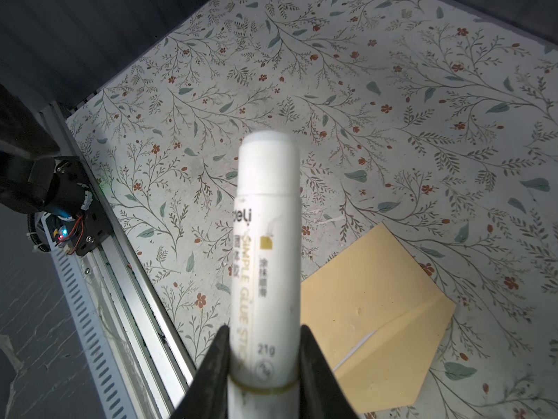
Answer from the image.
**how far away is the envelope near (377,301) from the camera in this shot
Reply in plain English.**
The z-distance from the camera to the envelope near (377,301) is 0.313m.

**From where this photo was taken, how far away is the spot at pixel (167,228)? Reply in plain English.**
Along the camera's viewing axis, the spot at pixel (167,228) is 0.391m out.

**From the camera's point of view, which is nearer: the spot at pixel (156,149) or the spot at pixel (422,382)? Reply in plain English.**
Between the spot at pixel (156,149) and the spot at pixel (422,382), the one that comes first in depth is the spot at pixel (422,382).

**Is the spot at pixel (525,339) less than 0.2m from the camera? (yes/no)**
No

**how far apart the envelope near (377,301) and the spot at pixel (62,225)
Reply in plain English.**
The straight-line distance between the envelope near (377,301) and the spot at pixel (62,225) is 0.540m.

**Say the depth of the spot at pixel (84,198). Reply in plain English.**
The depth of the spot at pixel (84,198) is 0.409m.

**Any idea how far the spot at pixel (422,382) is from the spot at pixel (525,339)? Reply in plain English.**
A string stretched from the spot at pixel (422,382) to the spot at pixel (525,339) would measure 0.122m.

